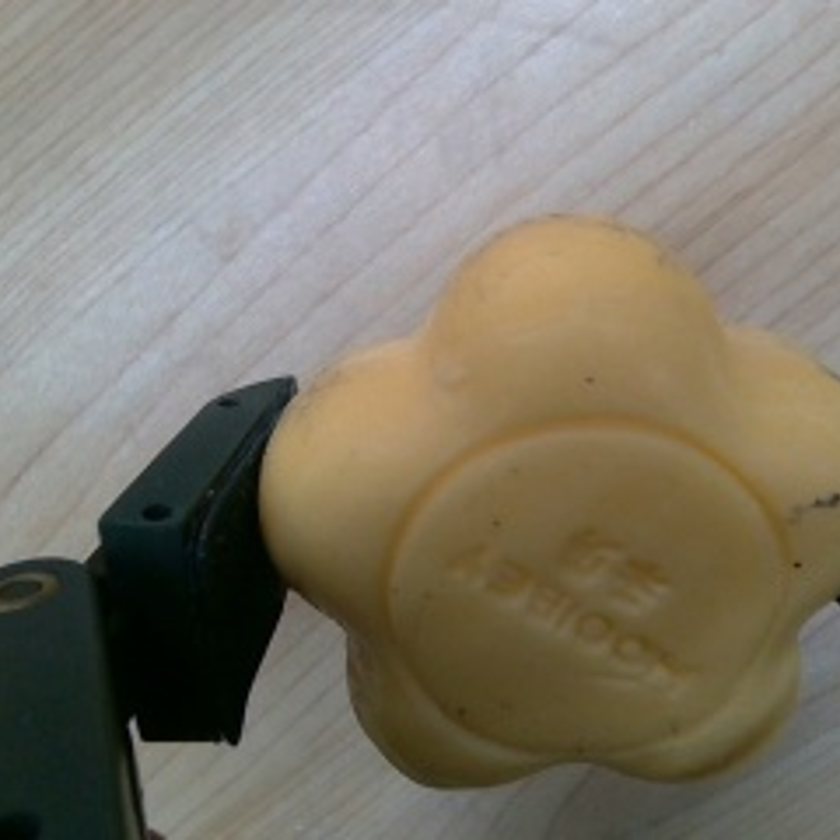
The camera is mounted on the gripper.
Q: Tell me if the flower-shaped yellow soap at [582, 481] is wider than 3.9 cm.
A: Yes.
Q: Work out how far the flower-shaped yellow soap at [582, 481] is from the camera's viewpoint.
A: The estimated depth of the flower-shaped yellow soap at [582, 481] from the camera is 5.7 cm.
